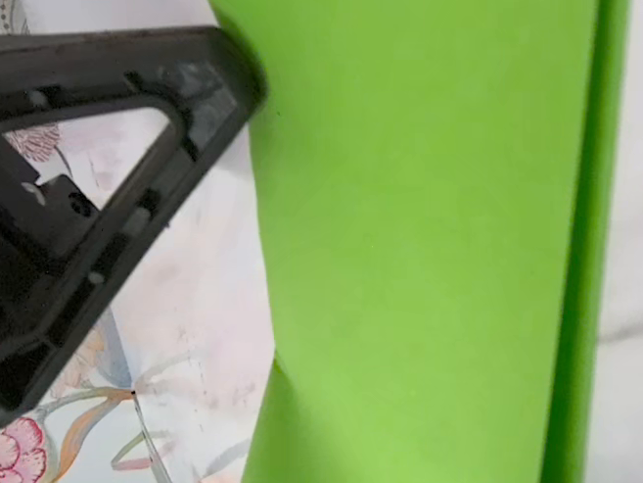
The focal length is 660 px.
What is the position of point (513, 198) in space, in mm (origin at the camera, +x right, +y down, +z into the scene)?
(21, -4, 67)

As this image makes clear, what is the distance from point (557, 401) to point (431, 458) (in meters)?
0.04

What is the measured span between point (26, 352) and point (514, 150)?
0.384 feet

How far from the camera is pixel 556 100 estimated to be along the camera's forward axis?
2.27 inches

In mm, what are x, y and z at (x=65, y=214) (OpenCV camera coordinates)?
(-55, -6, 170)

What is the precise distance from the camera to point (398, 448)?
113 millimetres

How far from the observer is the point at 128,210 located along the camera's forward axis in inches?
5.55

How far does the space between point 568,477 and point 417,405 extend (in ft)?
0.10

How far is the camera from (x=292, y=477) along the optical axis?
15.4cm

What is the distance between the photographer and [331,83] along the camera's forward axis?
0.327 ft

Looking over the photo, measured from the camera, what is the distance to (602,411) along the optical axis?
0.07 metres

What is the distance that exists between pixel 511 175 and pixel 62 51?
0.09 metres

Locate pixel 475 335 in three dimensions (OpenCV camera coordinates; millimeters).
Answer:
(20, 11, 82)

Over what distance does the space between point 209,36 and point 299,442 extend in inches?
3.25

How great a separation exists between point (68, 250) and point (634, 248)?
0.439 ft

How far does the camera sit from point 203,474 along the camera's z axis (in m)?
0.40

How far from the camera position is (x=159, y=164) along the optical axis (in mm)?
138

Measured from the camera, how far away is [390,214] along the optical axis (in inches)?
3.69
